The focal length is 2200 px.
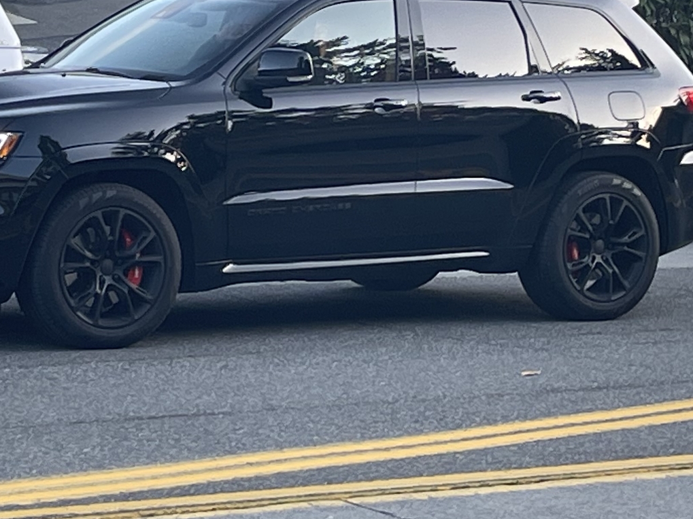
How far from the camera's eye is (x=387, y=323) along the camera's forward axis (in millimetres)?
11521

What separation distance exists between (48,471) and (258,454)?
0.83 metres

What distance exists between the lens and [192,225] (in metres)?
10.4

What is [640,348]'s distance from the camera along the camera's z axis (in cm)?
1088

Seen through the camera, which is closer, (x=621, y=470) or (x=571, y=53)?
(x=621, y=470)

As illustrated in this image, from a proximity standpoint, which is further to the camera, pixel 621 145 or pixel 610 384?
pixel 621 145

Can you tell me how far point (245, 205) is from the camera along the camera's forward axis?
414 inches

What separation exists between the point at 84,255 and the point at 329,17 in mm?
1839

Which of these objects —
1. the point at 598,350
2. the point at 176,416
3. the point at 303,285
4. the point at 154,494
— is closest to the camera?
the point at 154,494

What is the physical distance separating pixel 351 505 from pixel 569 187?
462 cm

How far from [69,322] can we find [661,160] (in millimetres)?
3588

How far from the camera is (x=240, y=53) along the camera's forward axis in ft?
34.8

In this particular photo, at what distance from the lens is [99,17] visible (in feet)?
81.2

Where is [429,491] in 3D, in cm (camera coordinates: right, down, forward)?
(28, 79, 760)

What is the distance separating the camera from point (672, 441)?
28.2ft

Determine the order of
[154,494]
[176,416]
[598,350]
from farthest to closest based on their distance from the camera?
[598,350] > [176,416] > [154,494]

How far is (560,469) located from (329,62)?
3.42 m

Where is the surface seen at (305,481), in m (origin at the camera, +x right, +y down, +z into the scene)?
(-0.15, 0.78, 7.71)

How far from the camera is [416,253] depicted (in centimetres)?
1110

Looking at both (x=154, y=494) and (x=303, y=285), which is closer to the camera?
(x=154, y=494)

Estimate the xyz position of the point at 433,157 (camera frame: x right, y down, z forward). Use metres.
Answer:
(0.44, -0.51, 11.09)

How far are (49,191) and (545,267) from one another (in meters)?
2.90

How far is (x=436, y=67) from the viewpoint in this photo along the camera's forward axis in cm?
1121
